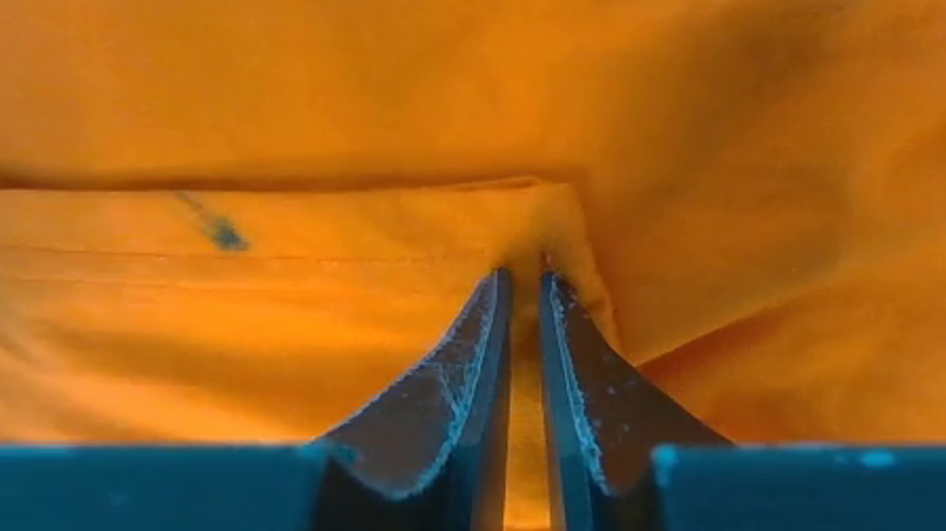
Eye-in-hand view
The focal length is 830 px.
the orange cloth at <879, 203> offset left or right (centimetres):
6 to the right
